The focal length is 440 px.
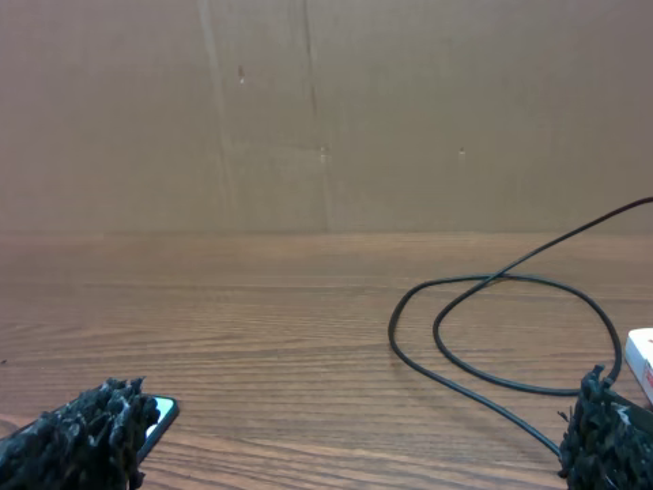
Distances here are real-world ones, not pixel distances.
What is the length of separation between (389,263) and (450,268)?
7.7cm

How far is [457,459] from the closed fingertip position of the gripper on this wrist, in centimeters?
24.0

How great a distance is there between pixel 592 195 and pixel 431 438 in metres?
0.42

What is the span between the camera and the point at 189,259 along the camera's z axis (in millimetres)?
628

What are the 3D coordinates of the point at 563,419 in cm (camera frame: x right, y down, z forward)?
(17.3, 12.8, 30.8)

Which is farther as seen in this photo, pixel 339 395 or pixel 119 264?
pixel 119 264

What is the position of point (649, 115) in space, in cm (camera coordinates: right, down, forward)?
(39.2, -15.8, 50.2)

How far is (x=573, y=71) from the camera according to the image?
0.50 m

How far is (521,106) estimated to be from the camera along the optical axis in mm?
534

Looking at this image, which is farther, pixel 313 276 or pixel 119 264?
pixel 119 264

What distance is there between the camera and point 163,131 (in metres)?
0.67

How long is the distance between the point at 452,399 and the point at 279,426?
135mm

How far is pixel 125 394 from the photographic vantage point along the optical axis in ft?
0.30

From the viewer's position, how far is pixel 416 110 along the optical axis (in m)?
0.57

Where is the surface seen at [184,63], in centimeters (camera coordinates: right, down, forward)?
(-19.3, -24.9, 61.7)

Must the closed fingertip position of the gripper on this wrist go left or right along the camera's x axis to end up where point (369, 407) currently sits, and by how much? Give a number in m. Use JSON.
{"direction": "right", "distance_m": 0.027}

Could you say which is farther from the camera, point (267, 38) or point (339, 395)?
point (267, 38)

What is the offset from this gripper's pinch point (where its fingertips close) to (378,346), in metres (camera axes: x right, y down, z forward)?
(0.042, 0.060, 0.314)

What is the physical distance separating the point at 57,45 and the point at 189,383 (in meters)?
0.55

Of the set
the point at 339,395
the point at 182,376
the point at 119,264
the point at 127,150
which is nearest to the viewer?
the point at 339,395

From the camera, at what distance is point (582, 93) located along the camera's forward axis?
20.11 inches

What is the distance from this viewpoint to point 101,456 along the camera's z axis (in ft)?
0.28

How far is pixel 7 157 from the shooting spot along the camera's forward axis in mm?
754

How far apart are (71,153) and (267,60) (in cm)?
36.2

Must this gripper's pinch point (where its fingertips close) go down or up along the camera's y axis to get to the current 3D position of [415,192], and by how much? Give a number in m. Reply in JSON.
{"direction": "up", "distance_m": 0.108}

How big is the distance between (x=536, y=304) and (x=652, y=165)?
0.27 metres

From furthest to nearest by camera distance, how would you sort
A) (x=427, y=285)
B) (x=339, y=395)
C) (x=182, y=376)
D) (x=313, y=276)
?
(x=313, y=276) > (x=427, y=285) > (x=182, y=376) > (x=339, y=395)
